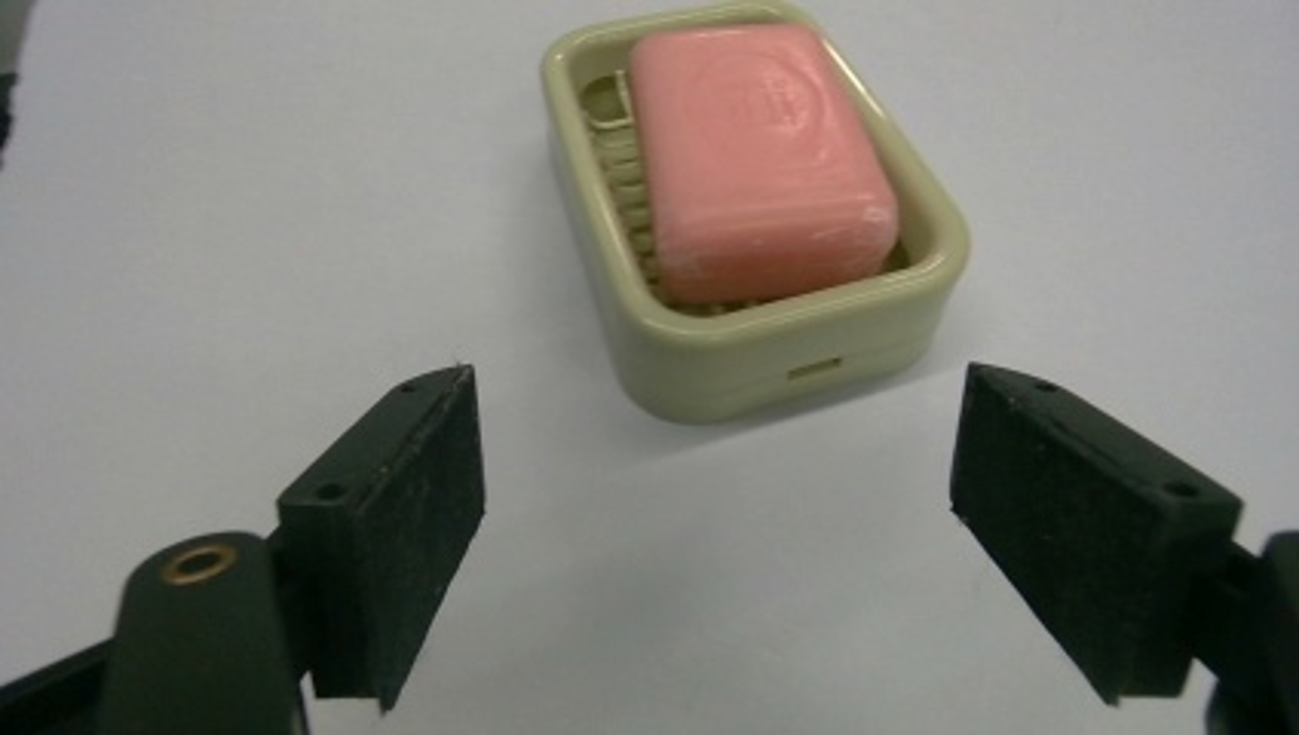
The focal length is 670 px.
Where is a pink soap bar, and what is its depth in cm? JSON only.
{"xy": [773, 206], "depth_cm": 14.2}
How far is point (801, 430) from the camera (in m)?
0.163
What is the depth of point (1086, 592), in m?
0.074
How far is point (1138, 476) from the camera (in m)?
0.069
